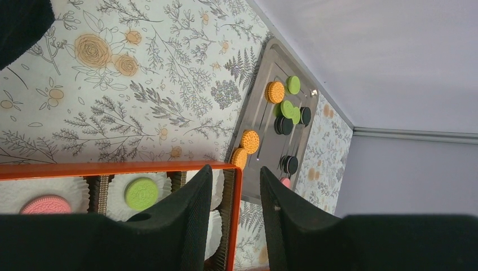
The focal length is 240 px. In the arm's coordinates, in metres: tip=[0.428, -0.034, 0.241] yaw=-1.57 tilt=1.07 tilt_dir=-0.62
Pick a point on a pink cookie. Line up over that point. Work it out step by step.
Pink cookie: pixel (47, 204)
Where the gripper would land: (105, 143)
Gap right in the image ≈ -0.065 m
Gap up in the image ≈ -0.062 m
Image right, in the arm's axes = (cos(yaw), sin(yaw)) = (cos(-1.57), sin(-1.57)) = (0.001, -1.000)
Image up, in the arm's axes = (-sin(yaw), cos(yaw)) = (1.000, 0.001)
Move = gap right × image right + gap up × image up = -0.065 × (0.001, -1.000) + (-0.062) × (1.000, 0.001) = (-0.062, 0.065) m
New position = tip + move = (0.428, -0.034) + (-0.062, 0.065) = (0.366, 0.031) m
Distance to move = √((-0.062)² + 0.065²) = 0.090 m
Lined up to begin with (within 0.02 m)? 0.090 ≥ 0.02, so no
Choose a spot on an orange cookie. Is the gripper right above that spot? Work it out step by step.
Orange cookie: pixel (249, 140)
Where the gripper would land: (105, 143)
Gap right in the image ≈ 0.261 m
Gap up in the image ≈ -0.012 m
Image right, in the arm's axes = (cos(yaw), sin(yaw)) = (cos(-1.57), sin(-1.57)) = (0.001, -1.000)
Image up, in the arm's axes = (-sin(yaw), cos(yaw)) = (1.000, 0.001)
Move = gap right × image right + gap up × image up = 0.261 × (0.001, -1.000) + (-0.012) × (1.000, 0.001) = (-0.012, -0.261) m
New position = tip + move = (0.428, -0.034) + (-0.012, -0.261) = (0.416, -0.295) m
Distance to move = √((-0.012)² + (-0.261)²) = 0.261 m
Lined up (within 0.02 m)? 0.261 ≥ 0.02, so no
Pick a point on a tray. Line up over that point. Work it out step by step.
Tray: pixel (279, 67)
Where the gripper would land: (105, 143)
Gap right in the image ≈ 0.361 m
Gap up in the image ≈ 0.148 m
Image right, in the arm's axes = (cos(yaw), sin(yaw)) = (cos(-1.57), sin(-1.57)) = (0.001, -1.000)
Image up, in the arm's axes = (-sin(yaw), cos(yaw)) = (1.000, 0.001)
Move = gap right × image right + gap up × image up = 0.361 × (0.001, -1.000) + 0.148 × (1.000, 0.001) = (0.148, -0.361) m
New position = tip + move = (0.428, -0.034) + (0.148, -0.361) = (0.576, -0.395) m
Distance to move = √(0.148² + (-0.361)²) = 0.390 m
Lined up to begin with (within 0.02 m)? 0.390 ≥ 0.02, so no
